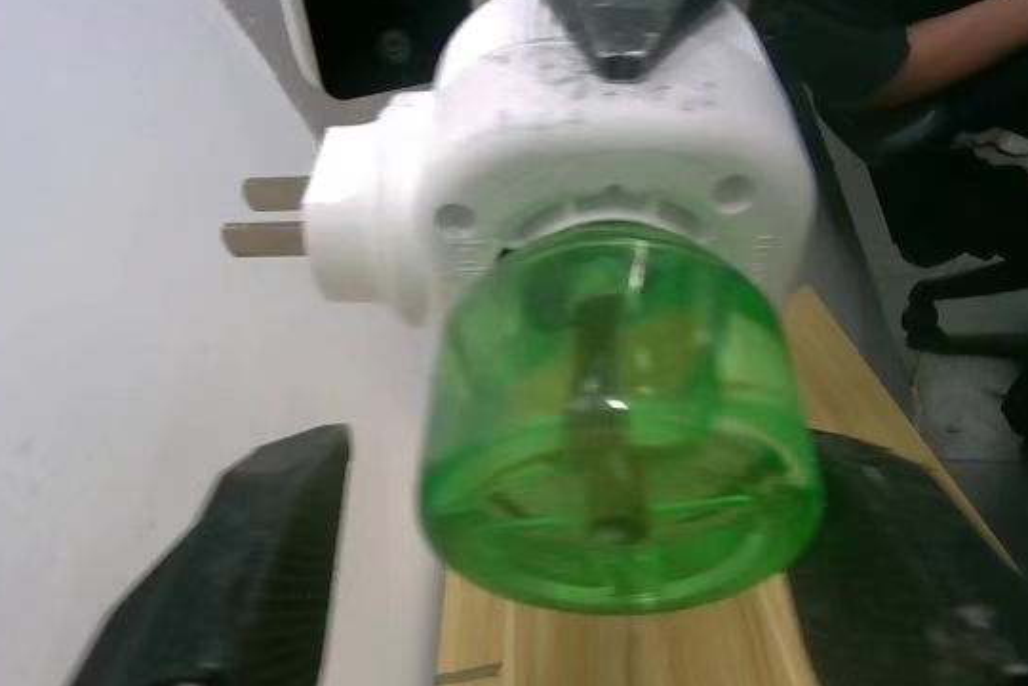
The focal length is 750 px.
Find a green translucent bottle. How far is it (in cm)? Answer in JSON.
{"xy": [617, 465], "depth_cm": 7.8}
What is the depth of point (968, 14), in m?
0.78
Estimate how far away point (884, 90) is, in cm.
82.8
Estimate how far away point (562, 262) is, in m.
0.09
